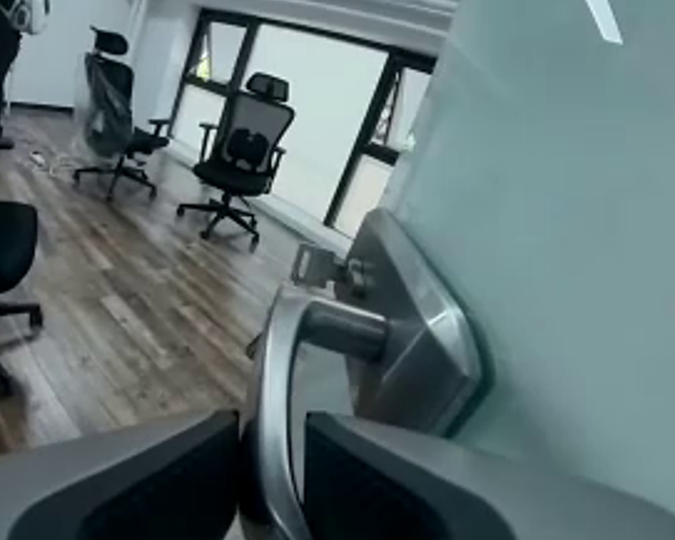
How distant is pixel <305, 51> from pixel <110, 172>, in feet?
6.2 ft

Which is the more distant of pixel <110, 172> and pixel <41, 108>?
pixel <41, 108>

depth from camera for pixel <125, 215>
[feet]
6.9 ft

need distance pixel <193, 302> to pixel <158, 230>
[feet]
2.3 ft

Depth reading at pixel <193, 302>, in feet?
5.7 ft

